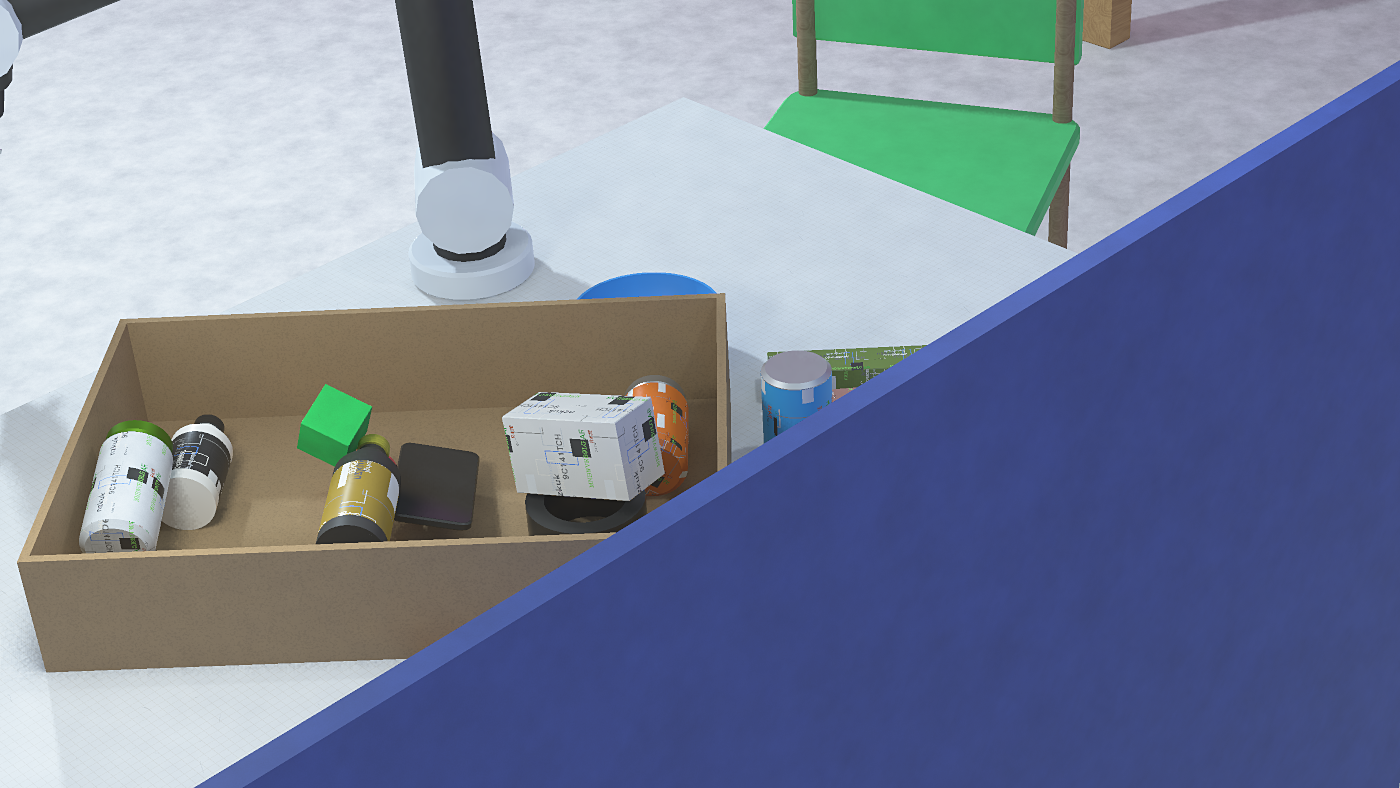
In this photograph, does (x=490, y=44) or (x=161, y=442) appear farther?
(x=490, y=44)

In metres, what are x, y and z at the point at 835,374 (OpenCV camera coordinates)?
(0.134, -0.019, 2.261)

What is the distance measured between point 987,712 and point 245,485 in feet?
2.63

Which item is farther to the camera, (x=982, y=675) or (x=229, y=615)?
(x=229, y=615)

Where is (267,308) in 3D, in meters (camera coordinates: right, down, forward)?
(-0.475, -0.094, 2.499)

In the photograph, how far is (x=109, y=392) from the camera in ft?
7.15

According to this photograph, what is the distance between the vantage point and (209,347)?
2263mm

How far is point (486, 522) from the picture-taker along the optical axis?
213.4 centimetres

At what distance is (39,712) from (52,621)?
7.8 cm

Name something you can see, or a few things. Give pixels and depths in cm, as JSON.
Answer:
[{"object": "bottle", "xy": [361, 495], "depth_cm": 198.0}, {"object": "box", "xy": [584, 445], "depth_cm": 201.5}]

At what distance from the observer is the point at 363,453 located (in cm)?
203.4

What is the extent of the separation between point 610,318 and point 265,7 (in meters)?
2.92

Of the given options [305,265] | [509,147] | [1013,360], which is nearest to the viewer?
[1013,360]

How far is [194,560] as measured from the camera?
6.291ft

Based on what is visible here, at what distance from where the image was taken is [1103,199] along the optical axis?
4.00 meters

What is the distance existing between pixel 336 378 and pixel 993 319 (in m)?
0.88

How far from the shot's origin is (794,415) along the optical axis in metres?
2.10

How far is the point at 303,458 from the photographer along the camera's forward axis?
88.21 inches
